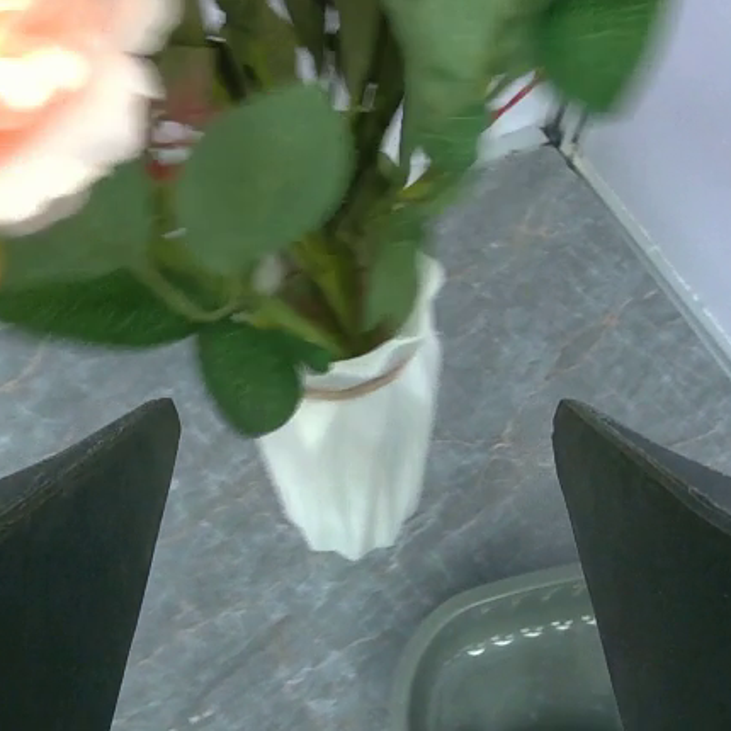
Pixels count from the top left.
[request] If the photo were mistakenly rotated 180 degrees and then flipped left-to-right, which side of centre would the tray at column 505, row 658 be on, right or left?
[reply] right
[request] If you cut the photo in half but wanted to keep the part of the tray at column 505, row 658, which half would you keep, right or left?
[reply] right
